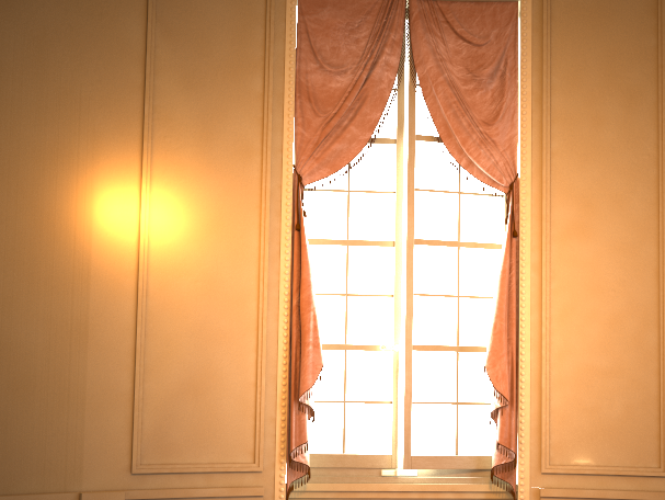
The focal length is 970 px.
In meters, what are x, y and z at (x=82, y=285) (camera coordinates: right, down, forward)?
(-1.27, 0.19, 5.10)

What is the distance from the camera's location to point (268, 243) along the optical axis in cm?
551

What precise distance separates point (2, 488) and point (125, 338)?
3.10ft

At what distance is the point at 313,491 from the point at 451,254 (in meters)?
1.60

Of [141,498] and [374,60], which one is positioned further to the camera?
[374,60]

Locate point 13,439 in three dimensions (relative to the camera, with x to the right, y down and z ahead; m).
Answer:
(-1.54, 0.92, 4.81)

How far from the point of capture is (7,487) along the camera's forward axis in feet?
15.6

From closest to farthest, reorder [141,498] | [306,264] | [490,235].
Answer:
[141,498] < [306,264] < [490,235]

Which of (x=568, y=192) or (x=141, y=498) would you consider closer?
(x=141, y=498)

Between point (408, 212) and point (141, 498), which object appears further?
point (408, 212)

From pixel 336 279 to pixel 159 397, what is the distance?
126cm

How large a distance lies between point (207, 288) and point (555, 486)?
87.5 inches

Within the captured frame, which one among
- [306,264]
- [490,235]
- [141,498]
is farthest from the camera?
[490,235]

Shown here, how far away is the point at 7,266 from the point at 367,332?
2002 millimetres

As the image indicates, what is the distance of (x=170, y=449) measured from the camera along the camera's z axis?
17.0ft

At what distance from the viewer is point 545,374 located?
5.37 metres

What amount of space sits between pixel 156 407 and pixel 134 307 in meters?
0.54

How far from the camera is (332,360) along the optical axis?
5.70 metres

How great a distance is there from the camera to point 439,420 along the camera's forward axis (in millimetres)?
5574

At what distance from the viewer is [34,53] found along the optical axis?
5.12 metres

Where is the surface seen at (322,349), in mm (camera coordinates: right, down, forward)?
(-57, 582, 5700)

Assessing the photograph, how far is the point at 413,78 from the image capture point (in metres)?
5.78

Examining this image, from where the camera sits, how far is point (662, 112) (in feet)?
17.7
